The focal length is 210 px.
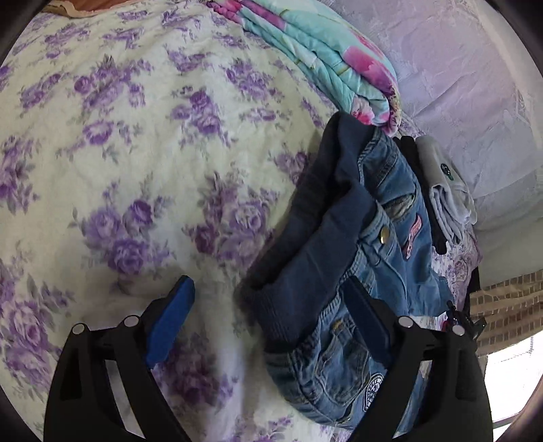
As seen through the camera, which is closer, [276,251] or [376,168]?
[276,251]

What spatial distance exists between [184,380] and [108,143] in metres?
0.14

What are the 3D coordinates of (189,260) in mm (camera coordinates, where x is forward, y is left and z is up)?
(110, 44, -21)

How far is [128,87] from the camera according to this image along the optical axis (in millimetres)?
104

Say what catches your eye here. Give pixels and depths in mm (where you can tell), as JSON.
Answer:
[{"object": "bed", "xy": [136, 136], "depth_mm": 106}, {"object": "jeans", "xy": [360, 245]}]

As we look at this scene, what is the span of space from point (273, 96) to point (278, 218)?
0.469 ft

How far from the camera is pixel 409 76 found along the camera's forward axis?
44.4 cm

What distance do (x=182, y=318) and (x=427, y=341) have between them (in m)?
0.10

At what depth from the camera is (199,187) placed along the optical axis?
0.13 metres

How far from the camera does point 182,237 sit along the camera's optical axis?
0.11m

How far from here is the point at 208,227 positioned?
0.12 metres

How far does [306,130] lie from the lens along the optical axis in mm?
212

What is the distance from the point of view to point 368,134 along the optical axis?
179mm

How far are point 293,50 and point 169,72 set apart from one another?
0.773 ft

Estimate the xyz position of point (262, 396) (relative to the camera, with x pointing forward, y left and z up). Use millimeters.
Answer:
(99, 4, -109)

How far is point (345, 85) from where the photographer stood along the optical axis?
0.27m

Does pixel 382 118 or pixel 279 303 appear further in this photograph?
pixel 382 118
